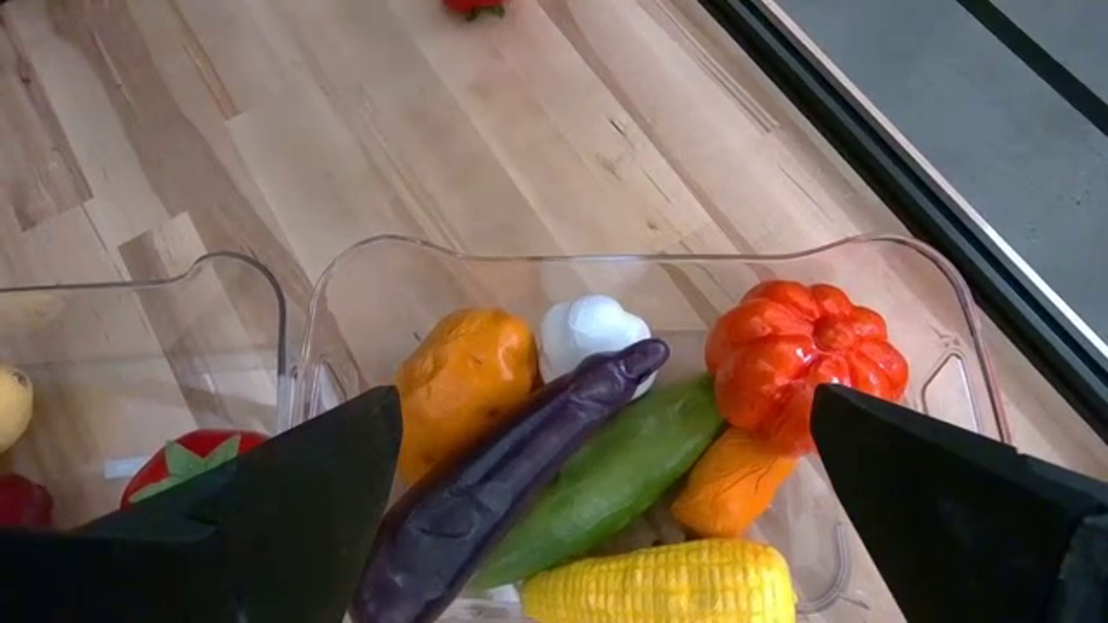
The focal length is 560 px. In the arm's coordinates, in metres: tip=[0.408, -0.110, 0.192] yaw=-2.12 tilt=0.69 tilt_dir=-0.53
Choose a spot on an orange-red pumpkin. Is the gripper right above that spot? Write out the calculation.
Orange-red pumpkin: at (805, 353)
Spot straight below the gripper: (593, 468)
Error right in the image ≈ 0.084 m
Error up in the image ≈ 0.041 m
Image right, in the arm's axes = (cos(yaw), sin(yaw)) = (cos(-2.12), sin(-2.12)) = (-0.522, -0.853)
Image up, in the arm's axes = (-sin(yaw), cos(yaw)) = (0.853, -0.522)
Move = error right * image right + error up * image up = 0.084 * (-0.522, -0.853) + 0.041 * (0.853, -0.522) = (-0.009, -0.093) m
New position = tip + move = (0.408, -0.110) + (-0.009, -0.093) = (0.399, -0.203) m
Length of the move = sqrt((-0.009)^2 + (-0.093)^2) = 0.093 m
Lined up (within 0.02 m)? 0.093 >= 0.02, so no
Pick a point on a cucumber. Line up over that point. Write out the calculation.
Cucumber: at (606, 476)
Spot straight below the gripper: (593, 468)
Error right in the image ≈ 0.006 m
Error up in the image ≈ -0.004 m
Image right, in the arm's axes = (cos(yaw), sin(yaw)) = (cos(-2.12), sin(-2.12)) = (-0.522, -0.853)
Image up, in the arm's axes = (-sin(yaw), cos(yaw)) = (0.853, -0.522)
Move = error right * image right + error up * image up = 0.006 * (-0.522, -0.853) + (-0.004) * (0.853, -0.522) = (-0.007, -0.003) m
New position = tip + move = (0.408, -0.110) + (-0.007, -0.003) = (0.401, -0.113) m
Length of the move = sqrt((-0.007)^2 + (-0.003)^2) = 0.008 m
Lined up before moving (within 0.02 m)? 0.008 < 0.02, so yes
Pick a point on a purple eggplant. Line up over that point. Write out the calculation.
Purple eggplant: at (521, 457)
Spot straight below the gripper: (593, 468)
Error right in the image ≈ -0.030 m
Error up in the image ≈ 0.001 m
Image right, in the arm's axes = (cos(yaw), sin(yaw)) = (cos(-2.12), sin(-2.12)) = (-0.522, -0.853)
Image up, in the arm's axes = (-sin(yaw), cos(yaw)) = (0.853, -0.522)
Move = error right * image right + error up * image up = -0.030 * (-0.522, -0.853) + 0.001 * (0.853, -0.522) = (0.017, 0.025) m
New position = tip + move = (0.408, -0.110) + (0.017, 0.025) = (0.425, -0.085) m
Length of the move = sqrt(0.017^2 + 0.025^2) = 0.030 m
Lined up before moving (within 0.02 m)? 0.030 >= 0.02, so no
